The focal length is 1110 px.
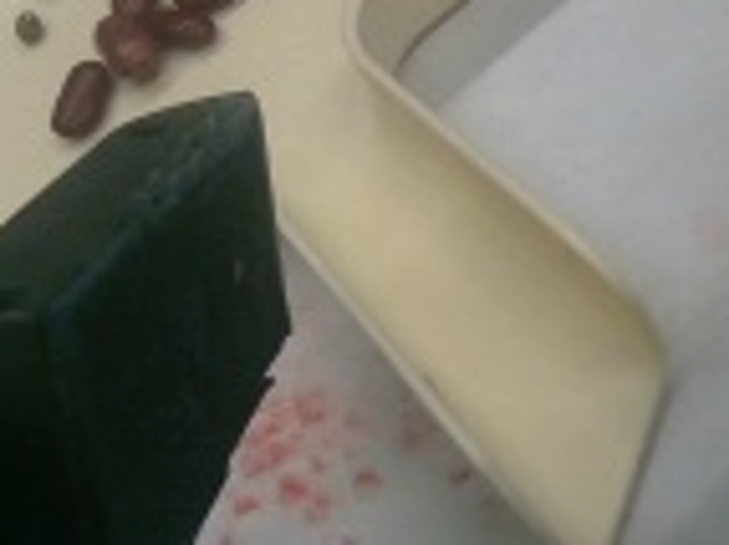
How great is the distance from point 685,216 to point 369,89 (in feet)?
0.190

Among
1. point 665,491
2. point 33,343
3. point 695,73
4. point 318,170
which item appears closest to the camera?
point 33,343

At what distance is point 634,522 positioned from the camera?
0.134 m

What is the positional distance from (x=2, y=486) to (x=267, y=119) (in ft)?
0.383

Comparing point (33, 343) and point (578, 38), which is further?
point (578, 38)

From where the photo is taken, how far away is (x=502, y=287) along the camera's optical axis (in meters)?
0.157

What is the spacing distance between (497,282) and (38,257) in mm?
85

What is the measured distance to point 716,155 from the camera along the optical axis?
0.152 m

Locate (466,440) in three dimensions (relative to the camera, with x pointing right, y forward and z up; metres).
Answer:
(0.012, 0.133, -0.020)

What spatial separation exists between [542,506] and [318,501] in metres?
0.031

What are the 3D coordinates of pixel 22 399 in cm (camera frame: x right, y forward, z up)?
(-2.1, 7.7, -0.8)

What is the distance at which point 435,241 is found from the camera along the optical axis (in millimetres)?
165

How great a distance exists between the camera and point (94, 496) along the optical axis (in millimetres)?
79

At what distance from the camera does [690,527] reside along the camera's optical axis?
130 mm

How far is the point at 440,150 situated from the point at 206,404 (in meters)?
0.082

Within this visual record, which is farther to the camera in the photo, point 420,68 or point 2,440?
point 420,68

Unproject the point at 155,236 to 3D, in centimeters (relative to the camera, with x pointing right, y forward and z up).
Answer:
(-1.5, 8.7, 0.3)

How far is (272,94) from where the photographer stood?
0.192m

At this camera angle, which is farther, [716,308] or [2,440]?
[716,308]

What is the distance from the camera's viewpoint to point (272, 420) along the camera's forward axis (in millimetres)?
162

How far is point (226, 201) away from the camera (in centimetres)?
9.8

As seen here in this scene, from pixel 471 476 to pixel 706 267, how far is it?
0.042 meters

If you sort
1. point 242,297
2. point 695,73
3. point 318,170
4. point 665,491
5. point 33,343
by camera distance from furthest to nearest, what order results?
1. point 318,170
2. point 695,73
3. point 665,491
4. point 242,297
5. point 33,343
